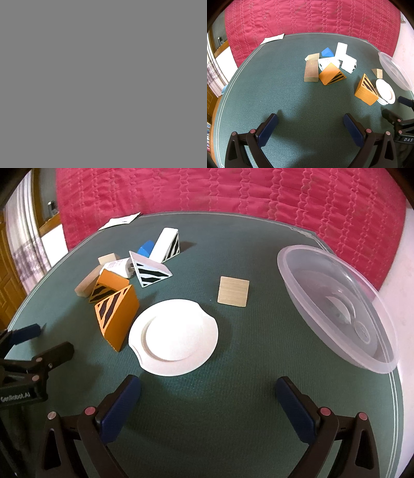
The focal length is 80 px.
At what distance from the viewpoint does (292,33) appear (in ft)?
1.386

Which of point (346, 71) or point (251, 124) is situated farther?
point (346, 71)

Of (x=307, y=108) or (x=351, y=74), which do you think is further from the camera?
(x=351, y=74)

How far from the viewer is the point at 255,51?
29.6 centimetres

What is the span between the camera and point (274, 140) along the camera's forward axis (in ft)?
0.293

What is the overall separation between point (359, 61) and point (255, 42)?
67.2 centimetres

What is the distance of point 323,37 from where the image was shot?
35.0 centimetres

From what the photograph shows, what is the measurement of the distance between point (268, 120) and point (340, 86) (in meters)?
0.137

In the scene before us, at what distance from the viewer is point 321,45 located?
0.271 meters

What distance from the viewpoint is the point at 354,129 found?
0.071 metres

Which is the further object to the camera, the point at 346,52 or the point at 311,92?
the point at 346,52

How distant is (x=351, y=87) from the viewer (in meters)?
0.146

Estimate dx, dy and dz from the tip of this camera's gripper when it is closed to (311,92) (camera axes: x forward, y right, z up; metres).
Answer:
(0.011, 0.001, 0.032)

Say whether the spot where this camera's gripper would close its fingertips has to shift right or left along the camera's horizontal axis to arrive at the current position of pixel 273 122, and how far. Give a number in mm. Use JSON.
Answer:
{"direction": "left", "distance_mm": 49}

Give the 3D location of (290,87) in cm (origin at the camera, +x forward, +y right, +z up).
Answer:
(14.9, -4.0, 0.6)

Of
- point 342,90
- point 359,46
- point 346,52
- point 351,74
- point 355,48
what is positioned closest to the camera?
point 342,90

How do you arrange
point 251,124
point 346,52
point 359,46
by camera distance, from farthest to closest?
1. point 359,46
2. point 346,52
3. point 251,124

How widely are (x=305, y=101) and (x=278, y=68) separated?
0.401 ft

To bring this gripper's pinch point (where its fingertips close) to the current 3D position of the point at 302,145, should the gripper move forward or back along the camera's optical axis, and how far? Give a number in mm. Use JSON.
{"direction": "back", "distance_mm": 43}

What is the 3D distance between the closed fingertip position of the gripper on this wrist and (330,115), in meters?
0.034

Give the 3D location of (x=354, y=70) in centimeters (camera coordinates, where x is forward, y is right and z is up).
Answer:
(18.0, 11.3, 5.3)

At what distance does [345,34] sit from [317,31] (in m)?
0.208

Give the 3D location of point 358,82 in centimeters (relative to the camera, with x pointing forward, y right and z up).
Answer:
(15.6, 10.7, 1.9)

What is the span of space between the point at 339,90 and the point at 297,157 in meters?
0.131

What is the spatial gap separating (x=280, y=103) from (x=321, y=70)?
10.9cm

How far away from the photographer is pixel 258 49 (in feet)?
1.027

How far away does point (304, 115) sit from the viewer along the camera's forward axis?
11.5 cm
